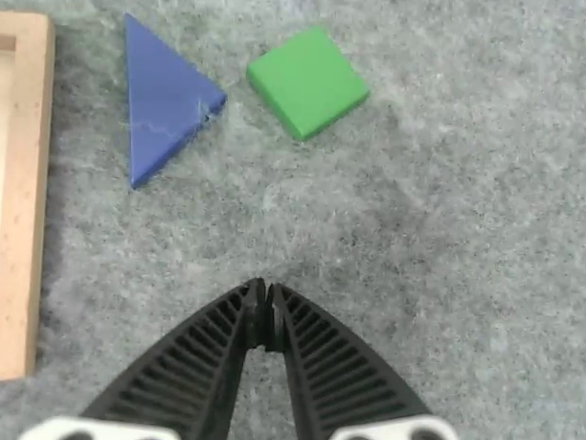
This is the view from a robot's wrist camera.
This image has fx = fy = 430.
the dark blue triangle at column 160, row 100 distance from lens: 6.3 inches
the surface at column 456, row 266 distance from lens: 7.0 inches
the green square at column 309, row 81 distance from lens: 6.9 inches
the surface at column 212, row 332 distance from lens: 4.3 inches
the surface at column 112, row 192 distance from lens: 6.1 inches
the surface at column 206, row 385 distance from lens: 3.6 inches
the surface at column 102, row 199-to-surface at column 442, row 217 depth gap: 1.1 inches
